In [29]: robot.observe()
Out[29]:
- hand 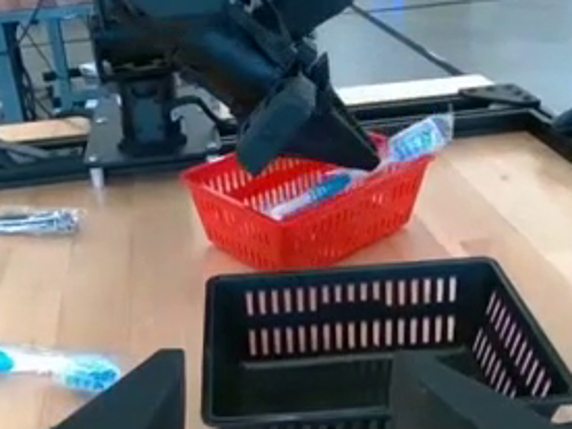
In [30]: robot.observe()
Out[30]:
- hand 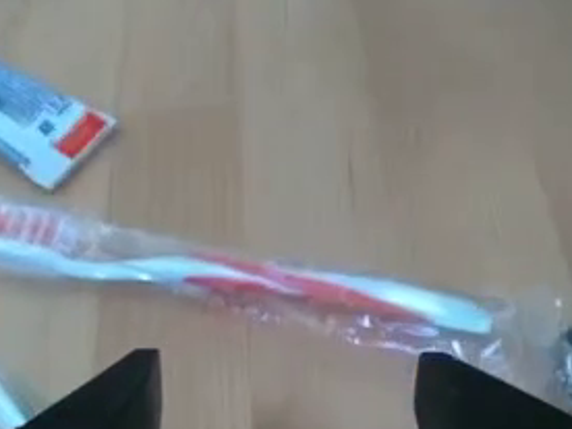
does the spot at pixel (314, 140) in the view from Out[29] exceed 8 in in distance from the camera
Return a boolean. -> true
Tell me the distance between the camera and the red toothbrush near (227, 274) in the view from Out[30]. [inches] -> around 7.6 in
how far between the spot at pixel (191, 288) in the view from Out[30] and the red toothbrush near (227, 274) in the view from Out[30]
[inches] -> around 0.5 in
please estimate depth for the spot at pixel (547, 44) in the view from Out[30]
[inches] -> around 10.0 in
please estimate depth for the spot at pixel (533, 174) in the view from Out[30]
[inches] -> around 8.7 in
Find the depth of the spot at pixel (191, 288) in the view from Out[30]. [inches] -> around 7.8 in
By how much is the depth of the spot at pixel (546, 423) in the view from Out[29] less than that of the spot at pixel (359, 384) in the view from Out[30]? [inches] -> 4.1 in
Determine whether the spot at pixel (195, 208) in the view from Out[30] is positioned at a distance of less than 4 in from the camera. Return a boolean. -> false
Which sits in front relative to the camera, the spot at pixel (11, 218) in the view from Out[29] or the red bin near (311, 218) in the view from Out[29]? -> the red bin near (311, 218) in the view from Out[29]
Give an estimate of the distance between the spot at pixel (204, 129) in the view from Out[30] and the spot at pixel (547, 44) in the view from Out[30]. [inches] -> around 5.0 in
